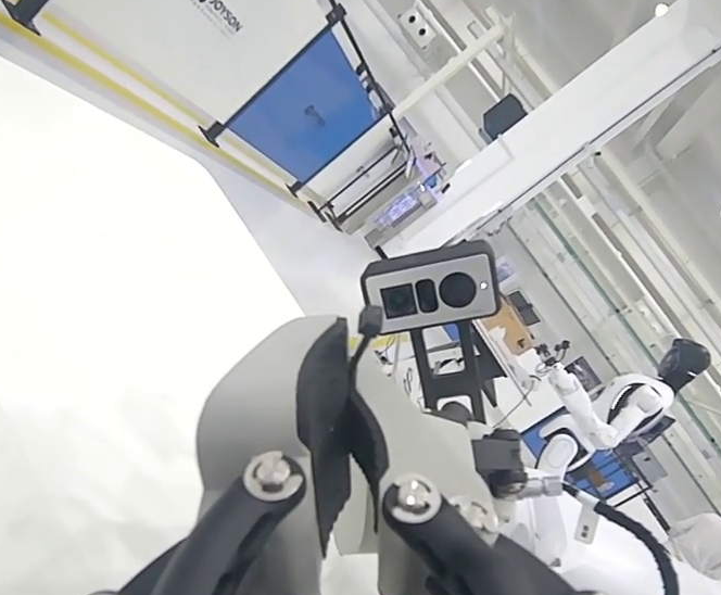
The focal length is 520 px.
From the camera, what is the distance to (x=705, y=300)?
5.447 meters

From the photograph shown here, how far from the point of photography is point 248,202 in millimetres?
3617

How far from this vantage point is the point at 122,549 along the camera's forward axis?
230 mm

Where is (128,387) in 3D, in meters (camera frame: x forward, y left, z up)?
(0.313, 0.144, -0.055)

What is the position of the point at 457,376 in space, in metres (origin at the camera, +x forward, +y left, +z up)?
(0.283, -0.053, -0.043)

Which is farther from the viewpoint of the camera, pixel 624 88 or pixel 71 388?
pixel 624 88

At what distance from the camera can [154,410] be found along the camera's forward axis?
1.051 ft

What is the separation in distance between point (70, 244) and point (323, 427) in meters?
0.327

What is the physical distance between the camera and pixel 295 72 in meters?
3.637

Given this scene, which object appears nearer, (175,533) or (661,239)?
(175,533)

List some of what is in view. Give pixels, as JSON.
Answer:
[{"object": "thin black plastic zip tie", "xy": [370, 320]}]

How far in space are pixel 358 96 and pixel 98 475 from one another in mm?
4394

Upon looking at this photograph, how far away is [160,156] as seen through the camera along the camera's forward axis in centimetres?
63.1

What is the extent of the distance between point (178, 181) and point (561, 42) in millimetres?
5622

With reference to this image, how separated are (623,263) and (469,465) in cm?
632.6

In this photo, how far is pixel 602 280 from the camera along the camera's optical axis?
5829 mm

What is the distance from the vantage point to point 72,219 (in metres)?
0.382

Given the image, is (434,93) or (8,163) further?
(434,93)
